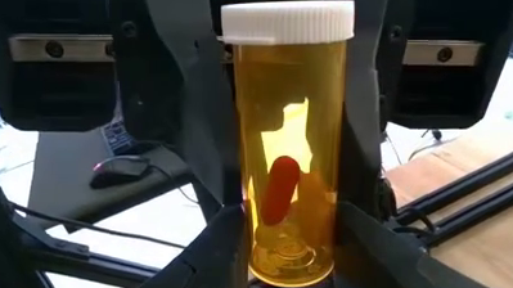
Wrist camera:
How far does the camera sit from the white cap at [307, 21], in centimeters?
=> 7.8 centimeters
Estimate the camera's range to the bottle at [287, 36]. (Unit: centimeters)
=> 7.9 centimeters
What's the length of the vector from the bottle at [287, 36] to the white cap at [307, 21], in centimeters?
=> 0.5 centimeters
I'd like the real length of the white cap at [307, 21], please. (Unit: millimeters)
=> 26 millimeters
